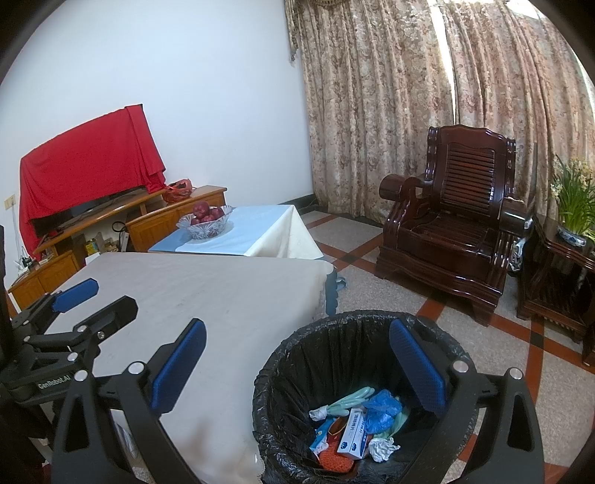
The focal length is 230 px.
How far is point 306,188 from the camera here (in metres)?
2.795

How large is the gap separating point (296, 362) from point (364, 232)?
185.1 centimetres

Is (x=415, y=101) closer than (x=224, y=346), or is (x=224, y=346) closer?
(x=224, y=346)

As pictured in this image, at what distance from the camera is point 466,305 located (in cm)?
102.1

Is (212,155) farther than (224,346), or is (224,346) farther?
(212,155)

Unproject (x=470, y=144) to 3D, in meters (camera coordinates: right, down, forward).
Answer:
(1.210, -0.767, 1.116)

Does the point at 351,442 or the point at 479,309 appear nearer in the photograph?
the point at 351,442

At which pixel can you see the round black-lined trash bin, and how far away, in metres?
(290,357), 0.356 metres

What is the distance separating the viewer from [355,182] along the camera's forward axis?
87.10 inches

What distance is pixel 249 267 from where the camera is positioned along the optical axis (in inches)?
26.57

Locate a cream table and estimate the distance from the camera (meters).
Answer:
[208, 294], 0.567 meters

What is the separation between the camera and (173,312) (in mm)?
510

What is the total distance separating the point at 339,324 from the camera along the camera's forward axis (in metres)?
0.401

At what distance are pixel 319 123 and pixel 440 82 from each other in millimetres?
1448

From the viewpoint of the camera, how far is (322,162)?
2.492m

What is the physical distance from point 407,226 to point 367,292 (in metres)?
0.440

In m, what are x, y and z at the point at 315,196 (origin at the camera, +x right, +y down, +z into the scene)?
(0.221, -0.735, 2.834)

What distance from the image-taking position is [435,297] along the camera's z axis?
113.6cm

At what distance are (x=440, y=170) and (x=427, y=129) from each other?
1.334 feet

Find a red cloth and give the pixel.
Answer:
(85, 160)
